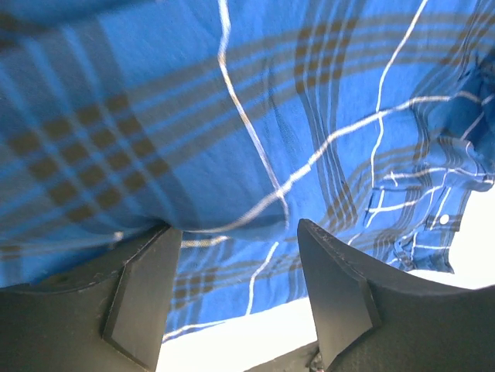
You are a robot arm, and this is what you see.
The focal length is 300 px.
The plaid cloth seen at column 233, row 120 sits 5 cm from the gripper's fingertips.
